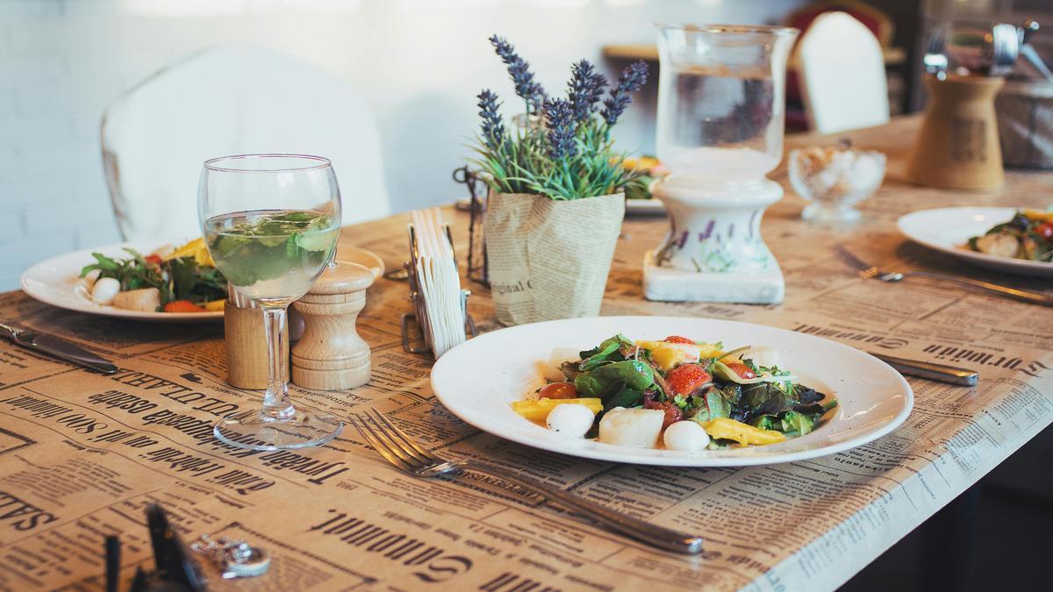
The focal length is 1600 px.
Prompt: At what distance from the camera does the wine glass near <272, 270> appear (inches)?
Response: That's 35 in.

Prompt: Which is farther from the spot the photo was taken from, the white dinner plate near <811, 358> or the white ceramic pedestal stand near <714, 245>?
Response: The white ceramic pedestal stand is farther.

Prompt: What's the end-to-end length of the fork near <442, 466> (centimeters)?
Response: 20 cm.

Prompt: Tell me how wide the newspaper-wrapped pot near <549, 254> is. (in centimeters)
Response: 11 cm or so.

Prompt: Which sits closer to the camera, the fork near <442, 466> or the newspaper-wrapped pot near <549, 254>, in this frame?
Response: The fork is closer.

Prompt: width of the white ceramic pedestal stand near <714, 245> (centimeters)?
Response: 12 cm, roughly.

